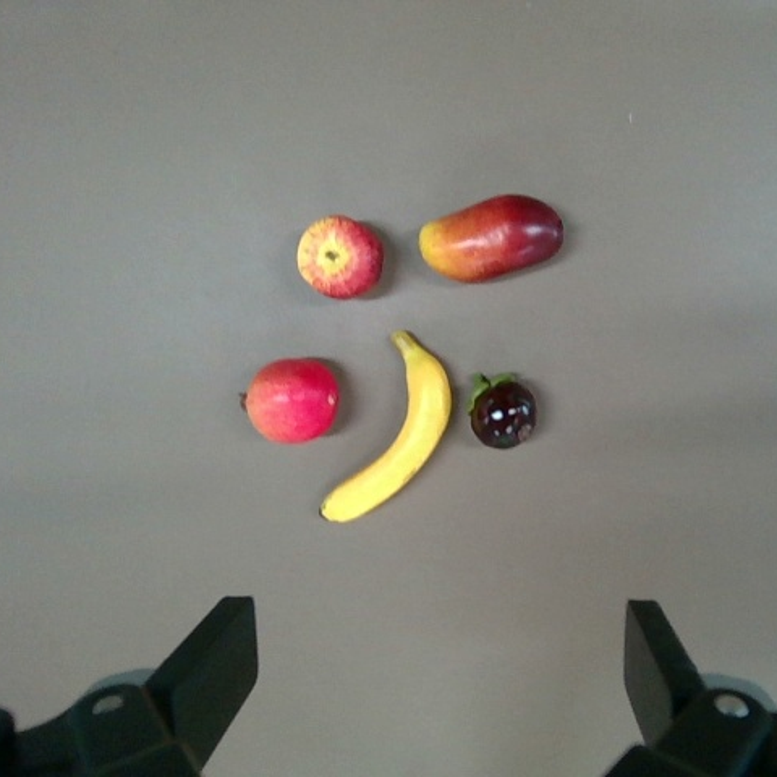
Relative to the claw's center line in the wrist camera, how far up or down is the apple near (339, 250) (cm)? Leave out the unit. Count up as positive.
15.0
Looking at the gripper, is the apple near (339, 250) off to its left or its right?
left
How far ahead, along the approach direction, is the banana from the gripper fingers (cm)? Leave out the unit.
40.3
How far past the fingertips, in the pointing direction, is the apple near (339, 250) (cm)? Leave out the unit.
36.2
Where does the banana sit laterally compared with the fingertips (cm)? Leave out the unit. Count right as positive.
-8.1
